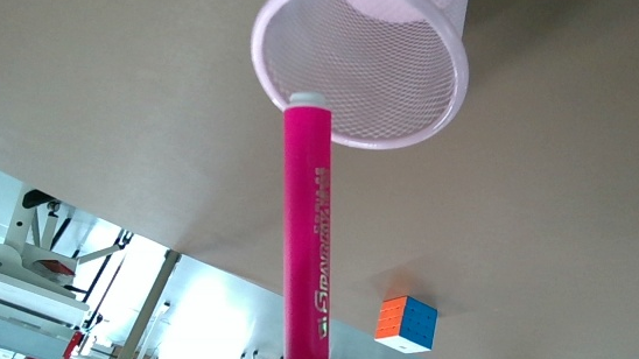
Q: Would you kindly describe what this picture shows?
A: A pink marker is held in front of a pale pink mesh holder, with a puzzle cube nearby on a plain tabletop and some equipment in the bright background.
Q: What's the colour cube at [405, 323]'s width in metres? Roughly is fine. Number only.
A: 0.09
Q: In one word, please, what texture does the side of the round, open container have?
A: Mesh
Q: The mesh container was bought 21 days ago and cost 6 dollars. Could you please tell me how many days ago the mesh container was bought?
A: 21 days ago
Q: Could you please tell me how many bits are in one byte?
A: Eight bits
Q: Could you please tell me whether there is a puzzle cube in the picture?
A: Yes, there is a puzzle cube on the table.
